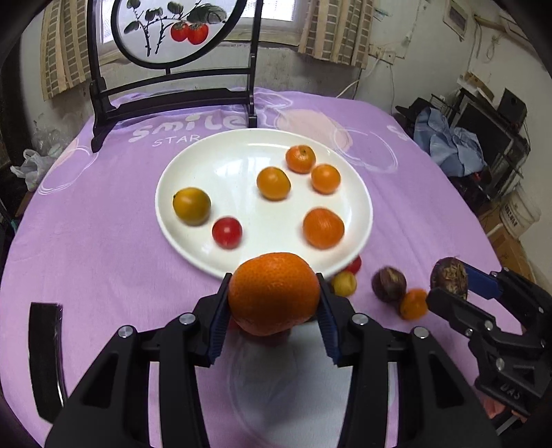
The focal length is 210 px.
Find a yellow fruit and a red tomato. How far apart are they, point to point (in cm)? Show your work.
Yellow fruit: at (343, 283), depth ≈ 18.7 cm
Red tomato: at (226, 232), depth ≈ 19.3 cm
Difference in the image plane ≈ 11.9 cm
Depth difference = 19.3 − 18.7 = 0.6 cm
Distance = √(difference in the image plane² + depth difference²) = √(11.9² + 0.6²) = 11.9 cm
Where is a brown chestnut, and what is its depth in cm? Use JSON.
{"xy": [388, 284], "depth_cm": 19.2}
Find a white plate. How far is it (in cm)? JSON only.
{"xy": [241, 145], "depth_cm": 30.5}
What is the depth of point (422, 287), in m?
0.213
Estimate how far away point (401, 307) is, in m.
0.182
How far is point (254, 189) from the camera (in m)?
0.267
